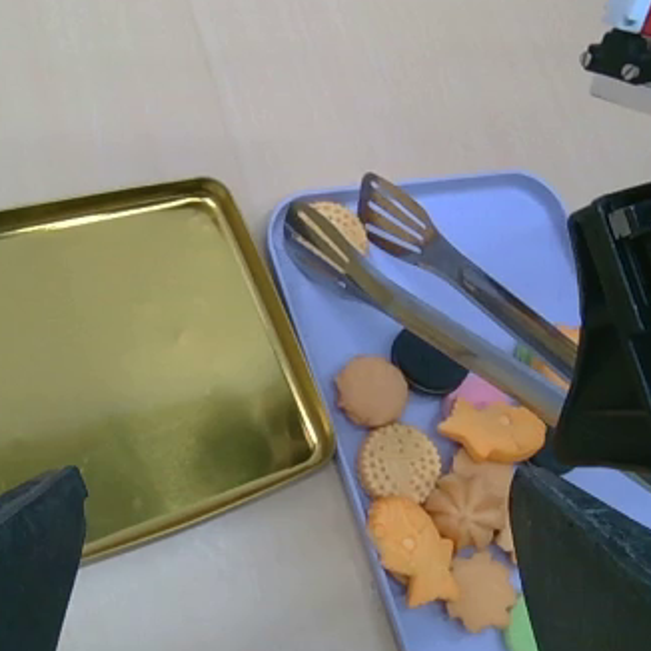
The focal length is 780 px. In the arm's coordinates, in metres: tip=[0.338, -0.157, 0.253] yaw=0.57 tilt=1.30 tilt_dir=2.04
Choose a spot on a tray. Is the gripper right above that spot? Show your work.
Tray: at (522, 236)
Where the gripper would land: (129, 621)
Gap right in the image ≈ 0.231 m
Gap up in the image ≈ 0.253 m
Image right, in the arm's axes = (cos(yaw), sin(yaw)) = (cos(0.57), sin(0.57)) = (0.842, 0.540)
Image up, in the arm's axes = (-sin(yaw), cos(yaw)) = (-0.540, 0.842)
Move = gap right × image right + gap up × image up = 0.231 × (0.842, 0.540) + 0.253 × (-0.540, 0.842) = (0.058, 0.338) m
Goal = tip + move = (0.338, -0.157) + (0.058, 0.338) = (0.396, 0.181) m
Distance to move = √(0.058² + 0.338²) = 0.343 m
Lined up (within 0.02 m)? 0.343 ≥ 0.02, so no
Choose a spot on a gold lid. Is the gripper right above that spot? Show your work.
Gold lid: at (102, 356)
Where the gripper would land: (129, 621)
Gap right in the image ≈ -0.025 m
Gap up in the image ≈ 0.126 m
Image right, in the arm's axes = (cos(yaw), sin(yaw)) = (cos(0.57), sin(0.57)) = (0.842, 0.540)
Image up, in the arm's axes = (-sin(yaw), cos(yaw)) = (-0.540, 0.842)
Move = gap right × image right + gap up × image up = -0.025 × (0.842, 0.540) + 0.126 × (-0.540, 0.842) = (-0.089, 0.093) m
Goal = tip + move = (0.338, -0.157) + (-0.089, 0.093) = (0.249, -0.064) m
Distance to move = √((-0.089)² + 0.093²) = 0.129 m
Lined up (within 0.02 m)? 0.129 ≥ 0.02, so no
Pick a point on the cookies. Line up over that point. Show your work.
Cookies: at (452, 506)
Where the gripper would land: (129, 621)
Gap right in the image ≈ 0.156 m
Gap up in the image ≈ 0.060 m
Image right, in the arm's axes = (cos(yaw), sin(yaw)) = (cos(0.57), sin(0.57)) = (0.842, 0.540)
Image up, in the arm's axes = (-sin(yaw), cos(yaw)) = (-0.540, 0.842)
Move = gap right × image right + gap up × image up = 0.156 × (0.842, 0.540) + 0.060 × (-0.540, 0.842) = (0.099, 0.135) m
Goal = tip + move = (0.338, -0.157) + (0.099, 0.135) = (0.437, -0.022) m
Distance to move = √(0.099² + 0.135²) = 0.167 m
Lined up to begin with (within 0.02 m)? 0.167 ≥ 0.02, so no
